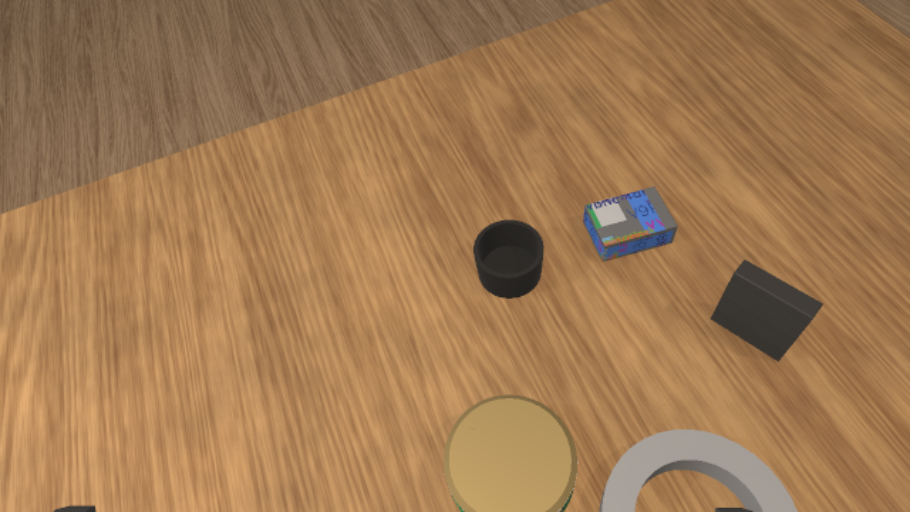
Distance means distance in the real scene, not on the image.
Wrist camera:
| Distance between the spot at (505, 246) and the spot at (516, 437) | 172 millimetres |
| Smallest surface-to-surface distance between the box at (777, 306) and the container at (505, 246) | 130 millimetres |
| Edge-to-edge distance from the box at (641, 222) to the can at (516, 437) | 140 millimetres |
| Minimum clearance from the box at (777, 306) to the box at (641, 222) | 65 millimetres |
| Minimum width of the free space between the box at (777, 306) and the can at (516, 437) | 146 millimetres |
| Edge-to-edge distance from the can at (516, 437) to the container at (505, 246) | 91 millimetres |
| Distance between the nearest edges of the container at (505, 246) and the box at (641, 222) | 47 millimetres |
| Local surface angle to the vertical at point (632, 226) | 90° |
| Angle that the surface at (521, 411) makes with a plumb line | 90° |
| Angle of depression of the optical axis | 56° |
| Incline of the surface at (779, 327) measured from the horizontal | 90° |
